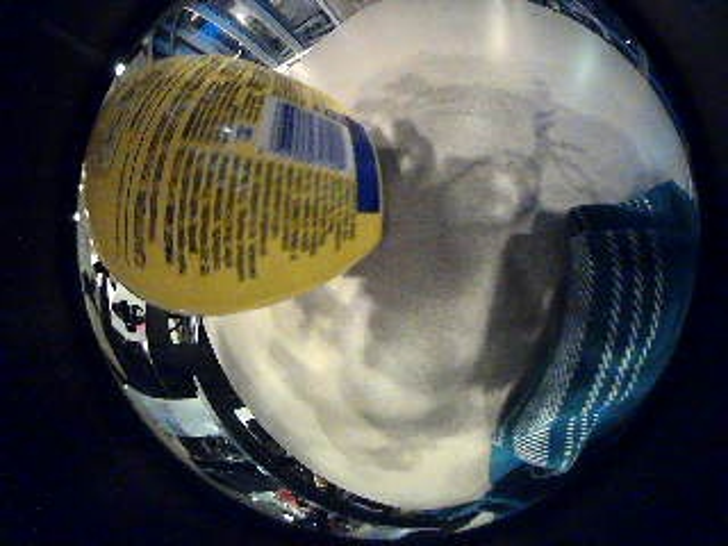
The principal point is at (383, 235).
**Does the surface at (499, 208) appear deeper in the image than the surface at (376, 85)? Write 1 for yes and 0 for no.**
0

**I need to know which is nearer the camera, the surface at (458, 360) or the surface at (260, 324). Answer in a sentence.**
Looking at the surface at (458, 360) and the surface at (260, 324), what sits nearer the lens is the surface at (458, 360).

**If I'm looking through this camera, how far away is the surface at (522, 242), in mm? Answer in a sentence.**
The z-distance from the camera to the surface at (522, 242) is 66 millimeters.

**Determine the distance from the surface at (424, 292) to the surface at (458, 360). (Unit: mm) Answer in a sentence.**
Going straight from the surface at (424, 292) to the surface at (458, 360) covers 38 millimeters.

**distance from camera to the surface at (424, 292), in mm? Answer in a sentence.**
The distance from the camera to the surface at (424, 292) is 78 millimeters.

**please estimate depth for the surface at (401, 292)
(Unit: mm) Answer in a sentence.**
Measured from the camera, the surface at (401, 292) is 82 millimeters away.

